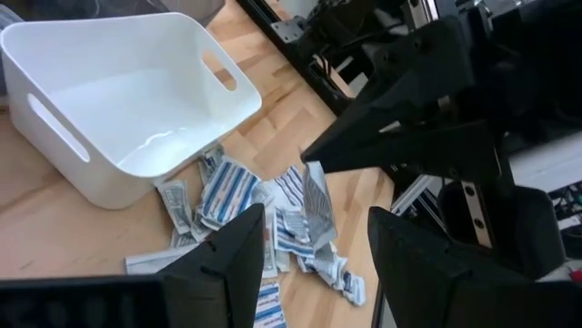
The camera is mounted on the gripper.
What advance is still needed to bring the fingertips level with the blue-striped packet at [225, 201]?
186mm
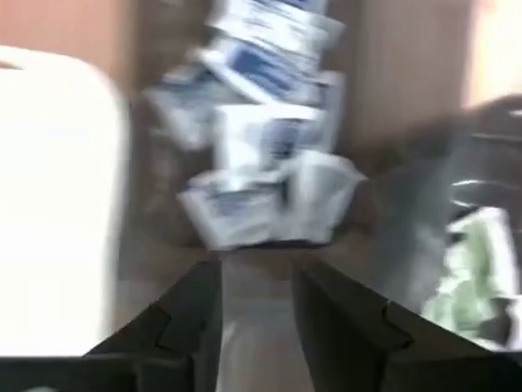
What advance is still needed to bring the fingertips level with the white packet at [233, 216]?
114mm
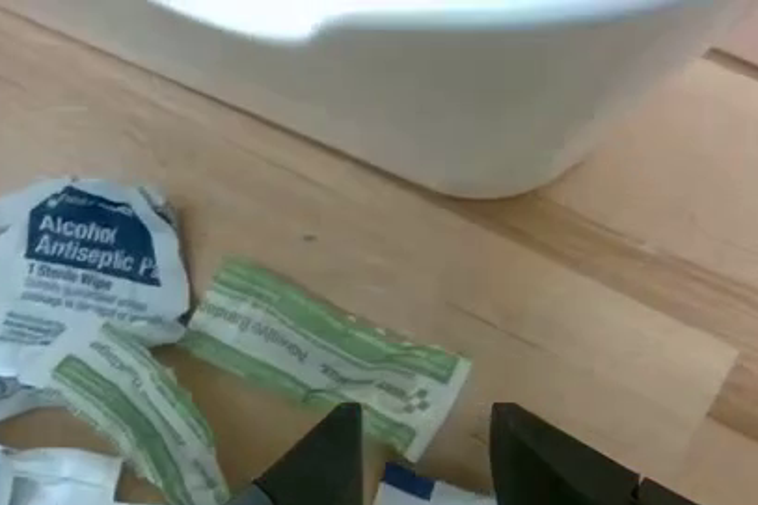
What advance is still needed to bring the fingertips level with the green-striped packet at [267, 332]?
14mm
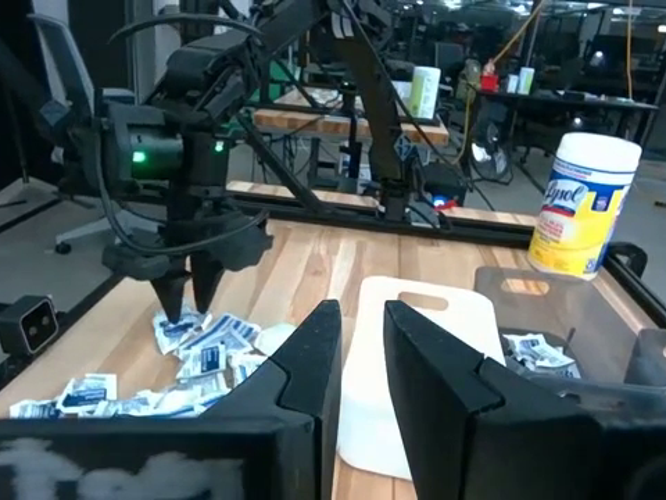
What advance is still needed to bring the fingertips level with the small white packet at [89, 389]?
252mm
